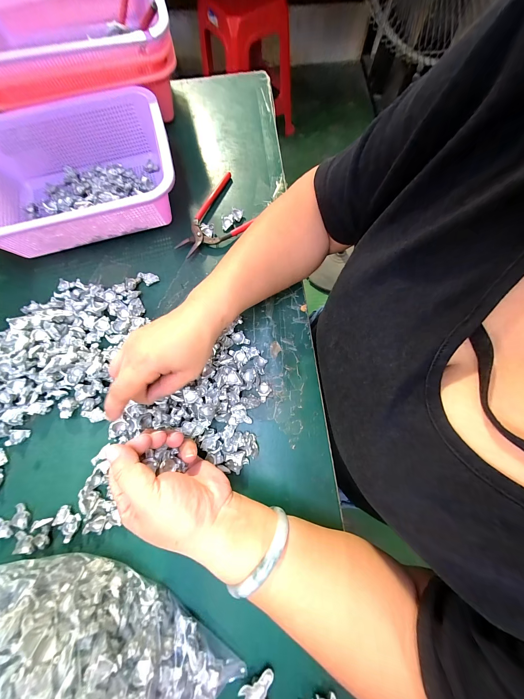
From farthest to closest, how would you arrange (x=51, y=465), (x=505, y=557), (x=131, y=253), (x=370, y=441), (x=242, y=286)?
(x=131, y=253) > (x=51, y=465) > (x=242, y=286) > (x=370, y=441) > (x=505, y=557)

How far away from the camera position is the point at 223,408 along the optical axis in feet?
0.89

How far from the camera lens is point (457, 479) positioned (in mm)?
136

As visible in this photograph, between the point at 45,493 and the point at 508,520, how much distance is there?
400 millimetres

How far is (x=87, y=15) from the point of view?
1.138 feet

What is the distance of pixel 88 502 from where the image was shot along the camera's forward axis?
0.25 m

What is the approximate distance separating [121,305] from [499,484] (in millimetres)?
383

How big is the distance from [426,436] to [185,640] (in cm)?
27.8

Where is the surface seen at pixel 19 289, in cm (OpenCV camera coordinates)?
(-33.2, -8.3, 32.4)

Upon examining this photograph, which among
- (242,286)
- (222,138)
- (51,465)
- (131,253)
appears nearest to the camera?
(242,286)

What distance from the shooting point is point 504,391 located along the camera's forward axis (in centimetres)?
13.7

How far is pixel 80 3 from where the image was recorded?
34.2 centimetres

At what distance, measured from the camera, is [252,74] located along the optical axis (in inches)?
16.17

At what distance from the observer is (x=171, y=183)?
10.88 inches

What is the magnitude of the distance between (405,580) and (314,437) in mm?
134

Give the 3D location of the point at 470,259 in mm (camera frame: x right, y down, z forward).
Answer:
(127, -55, 144)

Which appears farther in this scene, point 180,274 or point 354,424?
point 180,274

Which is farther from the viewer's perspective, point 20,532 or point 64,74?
point 64,74

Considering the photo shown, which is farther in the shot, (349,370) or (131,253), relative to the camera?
(131,253)

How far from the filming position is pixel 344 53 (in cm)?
162.6

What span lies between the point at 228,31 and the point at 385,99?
977 mm

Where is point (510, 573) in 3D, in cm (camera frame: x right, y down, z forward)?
(12.1, 10.9, 11.6)

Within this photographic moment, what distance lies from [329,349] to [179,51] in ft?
6.55
